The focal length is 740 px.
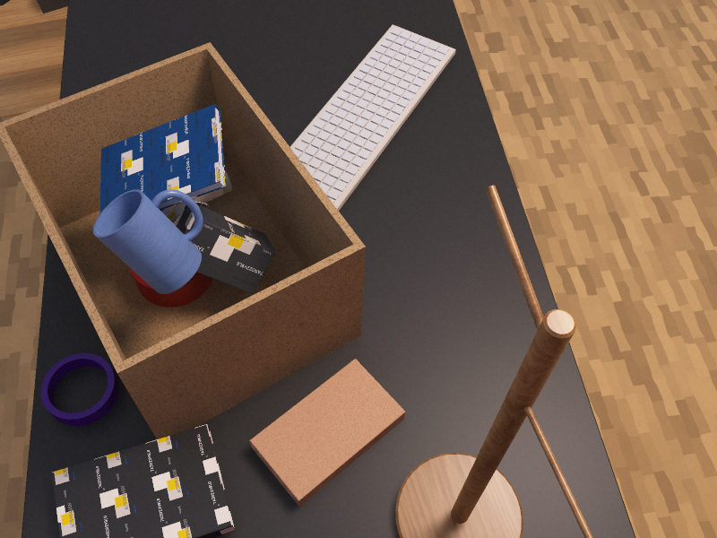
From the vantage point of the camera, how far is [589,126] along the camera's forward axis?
234.5 cm

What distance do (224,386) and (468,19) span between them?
205.8 cm

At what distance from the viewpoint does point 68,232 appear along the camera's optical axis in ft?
3.644

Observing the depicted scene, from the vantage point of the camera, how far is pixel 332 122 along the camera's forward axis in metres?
1.224

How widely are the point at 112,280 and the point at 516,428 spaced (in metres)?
0.673

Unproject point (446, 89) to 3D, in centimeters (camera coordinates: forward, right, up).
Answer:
(129.5, 15.4, 31.4)

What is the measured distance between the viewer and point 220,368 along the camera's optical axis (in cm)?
87.1

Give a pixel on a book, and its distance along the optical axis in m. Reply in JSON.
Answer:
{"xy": [167, 160], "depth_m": 0.928}

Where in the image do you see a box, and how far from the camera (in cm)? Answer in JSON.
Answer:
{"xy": [327, 431], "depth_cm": 92.7}

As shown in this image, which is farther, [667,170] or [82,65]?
[667,170]

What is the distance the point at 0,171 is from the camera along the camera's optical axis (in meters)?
2.197

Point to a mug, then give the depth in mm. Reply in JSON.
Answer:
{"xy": [151, 238], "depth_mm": 841}

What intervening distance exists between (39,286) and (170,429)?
4.087 ft

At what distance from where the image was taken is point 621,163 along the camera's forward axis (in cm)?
226.6

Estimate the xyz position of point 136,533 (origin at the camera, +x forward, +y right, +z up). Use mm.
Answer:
(858, -257, -306)

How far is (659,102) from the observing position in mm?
2410

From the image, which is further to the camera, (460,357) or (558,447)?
(460,357)

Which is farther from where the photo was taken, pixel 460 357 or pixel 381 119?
pixel 381 119

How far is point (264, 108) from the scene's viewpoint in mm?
1260

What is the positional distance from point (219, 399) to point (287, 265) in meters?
0.240
